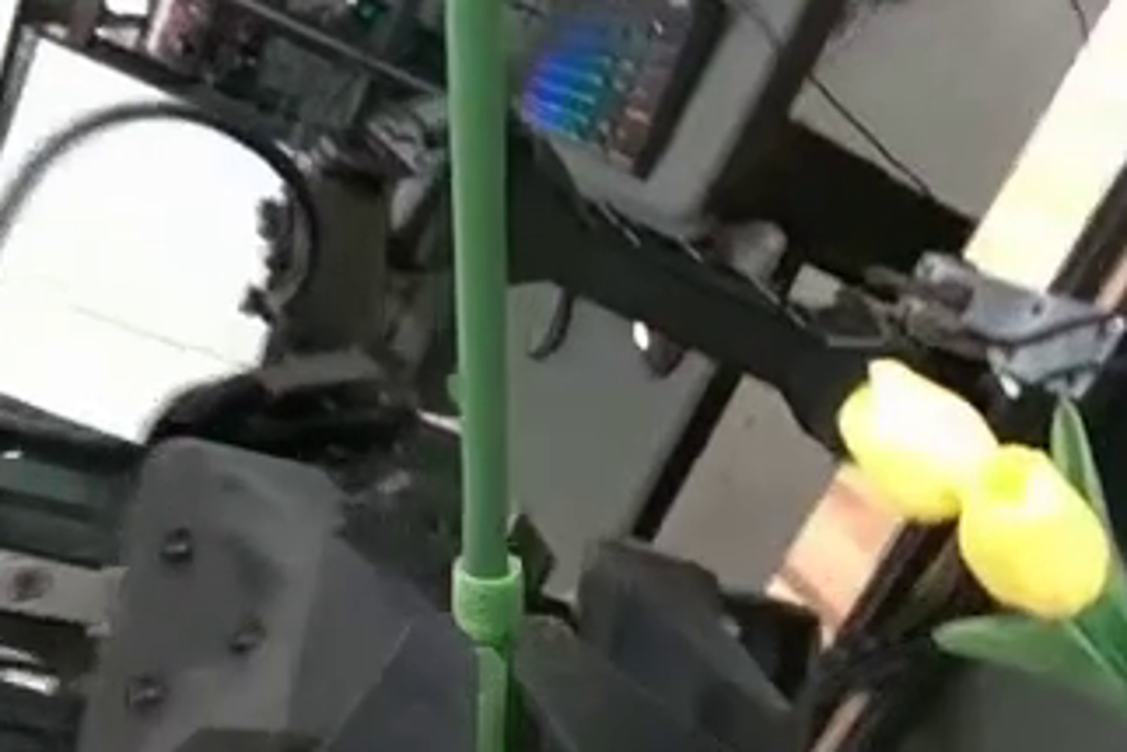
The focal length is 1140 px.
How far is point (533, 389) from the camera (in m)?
1.26
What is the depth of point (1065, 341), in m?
0.65
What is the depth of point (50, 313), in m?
3.08
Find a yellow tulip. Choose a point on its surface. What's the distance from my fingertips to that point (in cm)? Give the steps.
Where the fingertips would meet: at (511, 666), depth: about 10.9 cm
Yellow tulip: at (1030, 529), depth: about 28.0 cm
Forward = object depth - fingertip depth = 28.0 - 10.9 = 17.1 cm
Right of the fingertips: about 14.5 cm
Down from the fingertips: about -0.5 cm
Distance = sqrt(forward^2 + right^2 + down^2) = sqrt(17.1^2 + 14.5^2 + (-0.5)^2) = 22.4 cm
